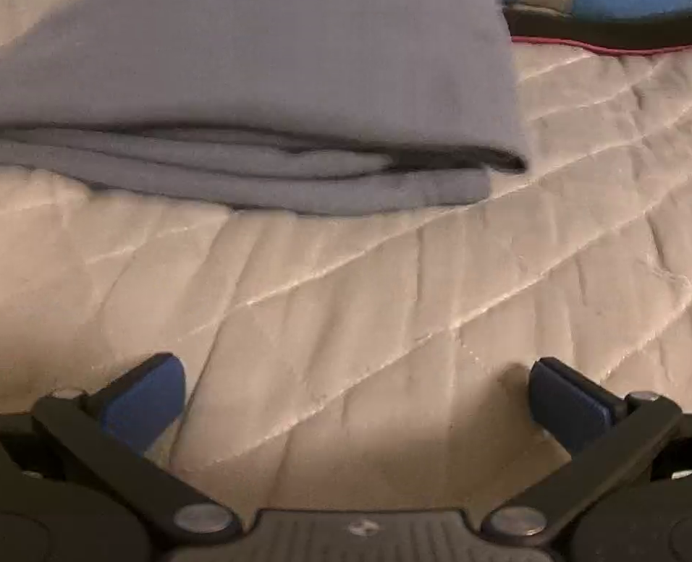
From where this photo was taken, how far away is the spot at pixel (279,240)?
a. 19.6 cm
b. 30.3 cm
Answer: a. 19.6 cm
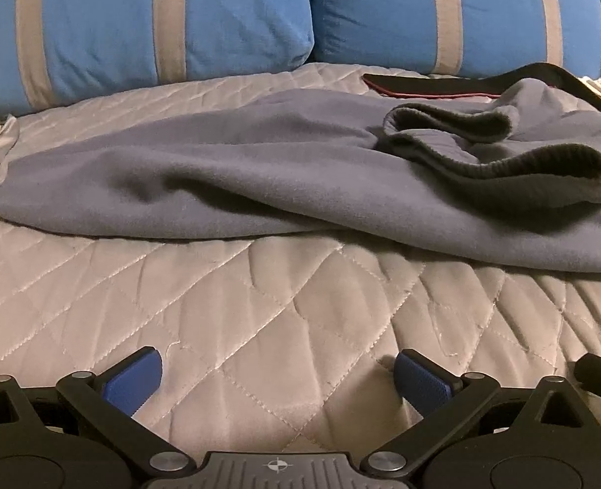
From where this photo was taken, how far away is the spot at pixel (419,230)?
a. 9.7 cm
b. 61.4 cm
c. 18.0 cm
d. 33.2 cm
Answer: c. 18.0 cm
